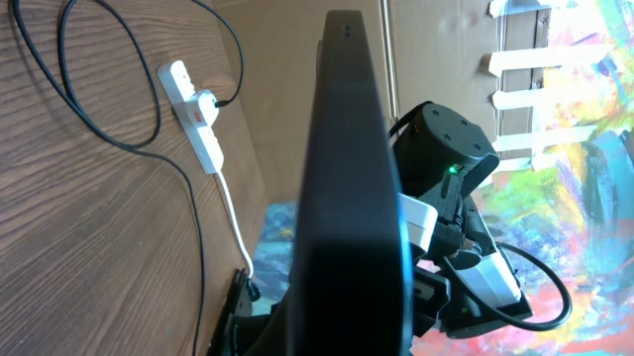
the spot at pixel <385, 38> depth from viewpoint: 87.3 centimetres
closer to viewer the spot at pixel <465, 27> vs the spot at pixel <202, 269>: the spot at pixel <202, 269>
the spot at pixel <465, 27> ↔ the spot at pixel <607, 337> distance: 148.6 centimetres
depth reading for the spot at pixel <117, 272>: 34.6 centimetres
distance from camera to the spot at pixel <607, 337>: 138.2 centimetres
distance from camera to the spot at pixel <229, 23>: 86.0 centimetres
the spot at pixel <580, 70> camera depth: 91.0 centimetres
